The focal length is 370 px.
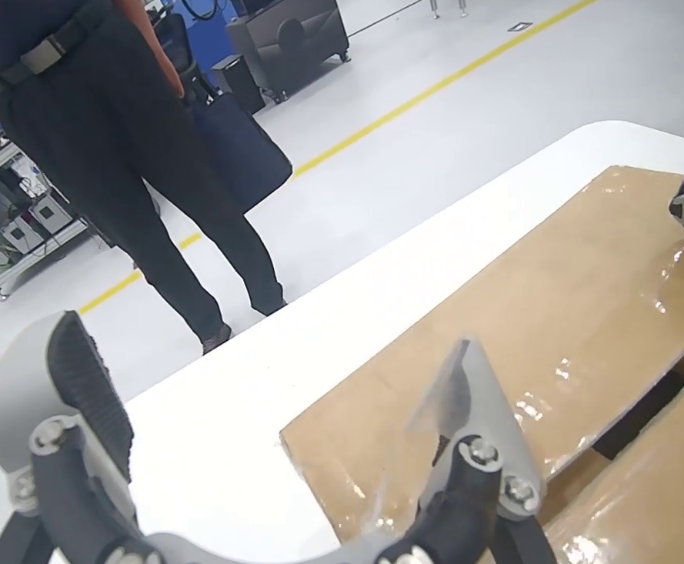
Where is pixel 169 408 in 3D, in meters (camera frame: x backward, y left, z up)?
(-0.477, 0.244, -0.181)

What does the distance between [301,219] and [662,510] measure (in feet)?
5.86

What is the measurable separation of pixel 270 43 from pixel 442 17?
1425mm

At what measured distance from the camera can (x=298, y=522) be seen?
332 millimetres

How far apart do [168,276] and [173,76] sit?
0.56 meters

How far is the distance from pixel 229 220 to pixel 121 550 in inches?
44.49

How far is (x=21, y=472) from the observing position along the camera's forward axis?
0.216 feet

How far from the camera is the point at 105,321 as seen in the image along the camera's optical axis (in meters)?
1.80

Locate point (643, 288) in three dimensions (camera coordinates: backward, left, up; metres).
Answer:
(-0.217, -0.159, -0.004)

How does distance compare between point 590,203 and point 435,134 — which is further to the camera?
point 435,134

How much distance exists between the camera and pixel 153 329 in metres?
1.60

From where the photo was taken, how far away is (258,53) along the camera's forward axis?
2.93m

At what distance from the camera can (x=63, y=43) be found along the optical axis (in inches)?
26.82

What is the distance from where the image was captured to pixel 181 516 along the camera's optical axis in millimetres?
361

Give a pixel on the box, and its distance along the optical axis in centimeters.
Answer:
(601, 315), 21.4 centimeters

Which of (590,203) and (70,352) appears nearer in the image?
(70,352)

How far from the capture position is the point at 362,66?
3108 mm

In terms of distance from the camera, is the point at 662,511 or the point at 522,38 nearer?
the point at 662,511
